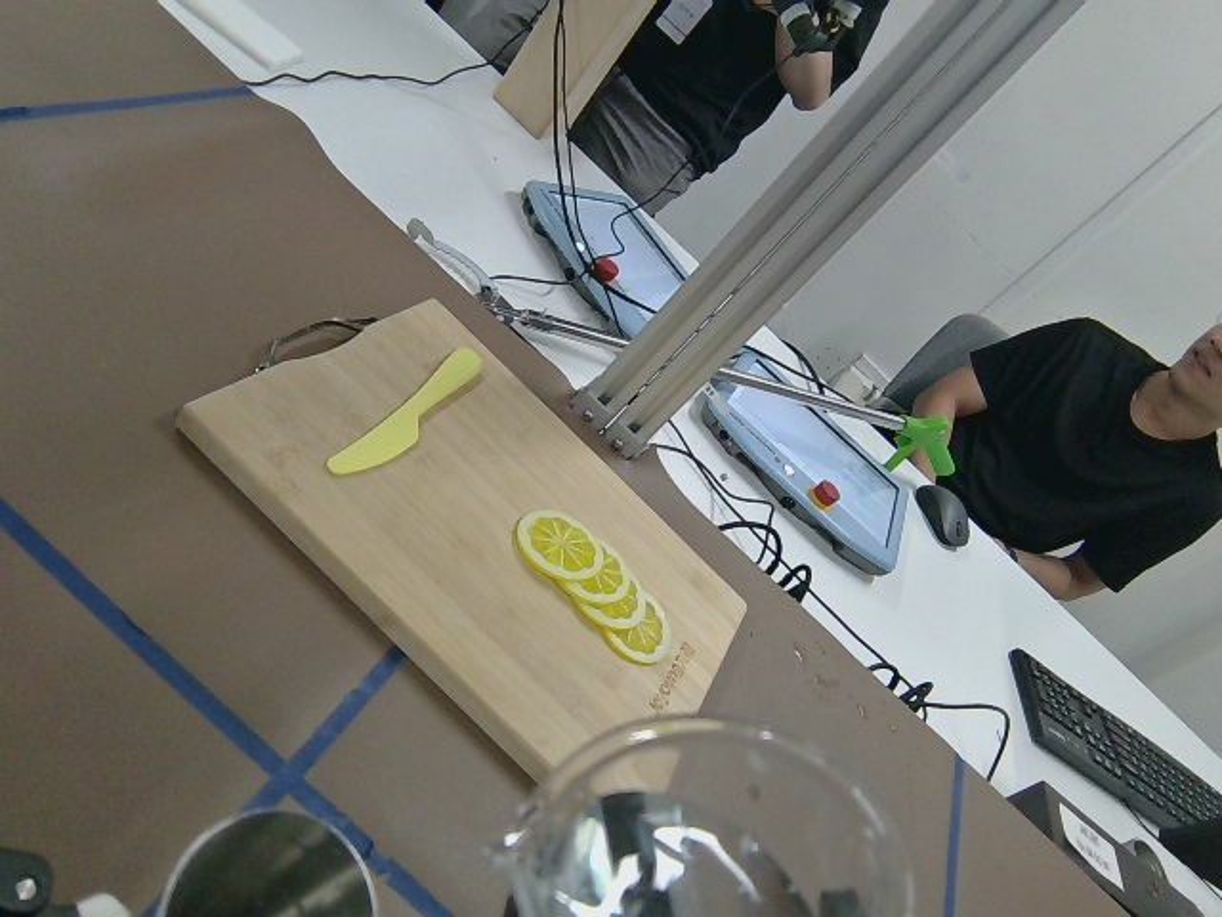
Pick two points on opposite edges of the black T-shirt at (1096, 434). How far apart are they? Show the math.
Real size ≈ 40.3 cm
Edges: (1045, 551), (1135, 347)
Size in pixels = √((1135 - 1045)² + (551 - 347)²) = 223 px
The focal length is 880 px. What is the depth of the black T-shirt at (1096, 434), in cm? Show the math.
Distance from the camera = focal length · real size / size in pixels = 880 · 40.3 / 223 = 159.0 cm
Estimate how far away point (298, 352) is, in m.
0.559
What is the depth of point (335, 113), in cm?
98.2
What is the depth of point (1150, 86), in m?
2.057
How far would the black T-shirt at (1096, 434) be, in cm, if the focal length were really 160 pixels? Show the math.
Distance from the camera = focal length · real size / size in pixels = 160 · 40.3 / 223 = 28.9 cm
